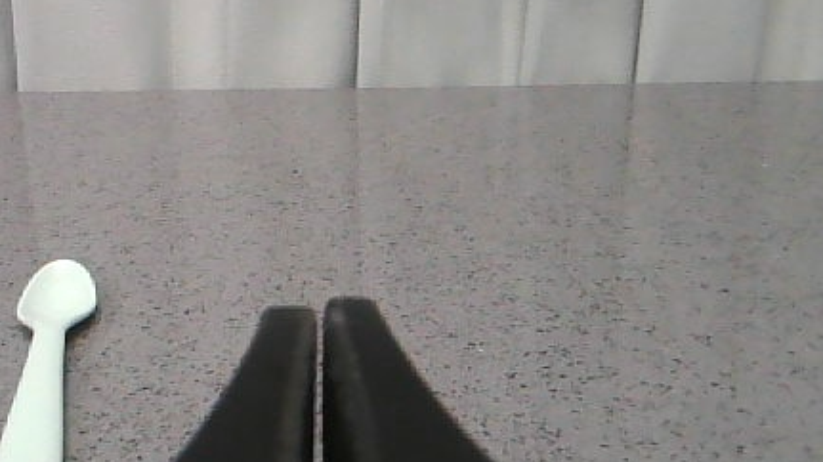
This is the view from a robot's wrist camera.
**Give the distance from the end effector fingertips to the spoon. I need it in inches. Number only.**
12.2

